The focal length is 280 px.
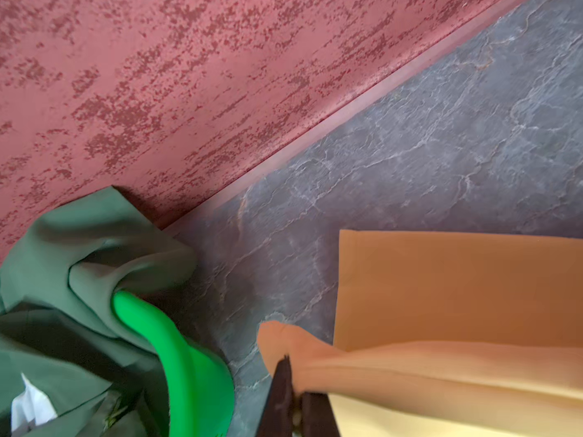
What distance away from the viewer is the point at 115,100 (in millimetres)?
208

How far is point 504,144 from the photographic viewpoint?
20.6 cm

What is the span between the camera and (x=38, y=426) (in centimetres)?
21.7

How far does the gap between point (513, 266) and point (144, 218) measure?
31.8 centimetres

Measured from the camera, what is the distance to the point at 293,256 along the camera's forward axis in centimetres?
25.2

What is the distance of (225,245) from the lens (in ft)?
0.943

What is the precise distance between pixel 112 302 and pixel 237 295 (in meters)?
0.104

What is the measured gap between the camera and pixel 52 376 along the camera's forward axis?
21.3 centimetres

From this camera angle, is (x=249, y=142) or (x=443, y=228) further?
(x=249, y=142)

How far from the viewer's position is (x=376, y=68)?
27.6cm

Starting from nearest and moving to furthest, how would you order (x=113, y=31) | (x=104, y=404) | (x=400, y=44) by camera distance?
1. (x=113, y=31)
2. (x=104, y=404)
3. (x=400, y=44)

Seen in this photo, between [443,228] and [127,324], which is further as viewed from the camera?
[443,228]

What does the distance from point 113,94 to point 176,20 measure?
70 millimetres

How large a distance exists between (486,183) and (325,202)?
0.409ft

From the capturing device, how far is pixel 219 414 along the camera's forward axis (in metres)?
0.203

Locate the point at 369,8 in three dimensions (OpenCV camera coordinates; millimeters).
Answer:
(63, -158, 221)

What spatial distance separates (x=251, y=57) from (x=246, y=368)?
9.43 inches

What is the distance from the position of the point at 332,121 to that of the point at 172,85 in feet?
0.483

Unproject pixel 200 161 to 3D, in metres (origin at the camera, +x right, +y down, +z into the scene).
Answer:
(-0.094, -0.055, 0.289)

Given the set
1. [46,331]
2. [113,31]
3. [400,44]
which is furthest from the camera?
[400,44]

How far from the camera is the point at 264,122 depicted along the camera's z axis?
27.7 cm

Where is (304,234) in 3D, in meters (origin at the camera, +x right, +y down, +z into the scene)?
(0.012, 0.014, 0.253)

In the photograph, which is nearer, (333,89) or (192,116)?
(192,116)
